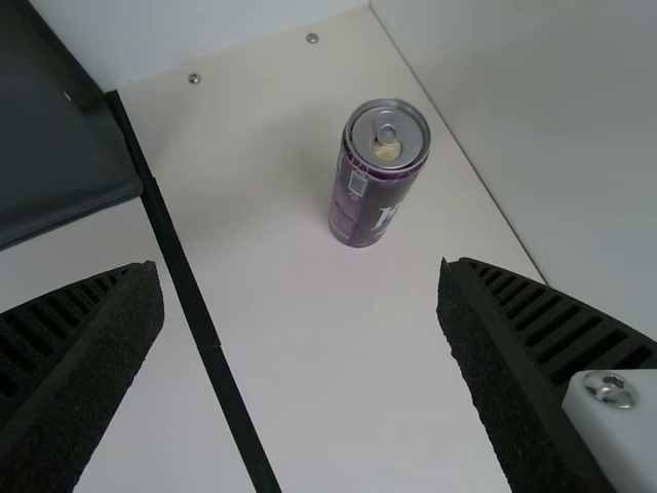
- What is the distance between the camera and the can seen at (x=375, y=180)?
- ~9.9 in
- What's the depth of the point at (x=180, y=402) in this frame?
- ~13.3 in
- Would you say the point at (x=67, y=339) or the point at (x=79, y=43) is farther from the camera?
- the point at (x=79, y=43)
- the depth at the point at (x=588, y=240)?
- ~12.9 in
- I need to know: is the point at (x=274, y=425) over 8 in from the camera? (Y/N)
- Y
